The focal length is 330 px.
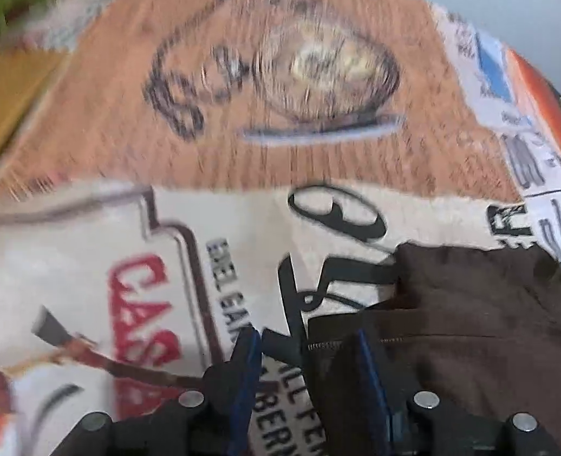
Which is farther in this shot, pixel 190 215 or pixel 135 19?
pixel 135 19

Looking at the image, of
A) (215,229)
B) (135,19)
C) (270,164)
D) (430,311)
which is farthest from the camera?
(135,19)

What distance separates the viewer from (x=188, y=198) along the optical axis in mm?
217

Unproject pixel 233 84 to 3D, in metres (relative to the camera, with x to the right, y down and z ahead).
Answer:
(-0.042, -0.122, 0.265)

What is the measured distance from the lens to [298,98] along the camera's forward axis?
26.5 cm

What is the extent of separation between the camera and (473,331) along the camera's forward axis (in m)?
0.122

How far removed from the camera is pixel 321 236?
0.187 metres

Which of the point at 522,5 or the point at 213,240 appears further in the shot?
the point at 522,5

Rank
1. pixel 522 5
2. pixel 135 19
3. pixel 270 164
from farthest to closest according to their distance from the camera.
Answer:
pixel 522 5 → pixel 135 19 → pixel 270 164

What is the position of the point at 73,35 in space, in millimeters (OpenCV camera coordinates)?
(-345, -321, 401)

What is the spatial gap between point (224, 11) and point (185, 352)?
0.313 metres

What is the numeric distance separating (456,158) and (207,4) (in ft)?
0.946

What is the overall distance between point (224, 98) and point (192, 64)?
52 mm

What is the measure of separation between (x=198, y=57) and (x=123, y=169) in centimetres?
13.0

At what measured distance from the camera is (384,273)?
166mm

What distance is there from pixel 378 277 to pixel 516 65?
0.441m

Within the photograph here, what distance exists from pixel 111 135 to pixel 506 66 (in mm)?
488

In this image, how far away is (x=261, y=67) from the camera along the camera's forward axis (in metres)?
0.274

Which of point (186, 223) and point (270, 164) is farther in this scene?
point (270, 164)

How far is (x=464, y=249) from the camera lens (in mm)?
162

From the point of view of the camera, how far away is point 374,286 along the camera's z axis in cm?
16.2

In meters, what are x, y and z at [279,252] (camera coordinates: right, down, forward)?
(-0.001, 0.013, 0.187)

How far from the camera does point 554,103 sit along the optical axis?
344mm
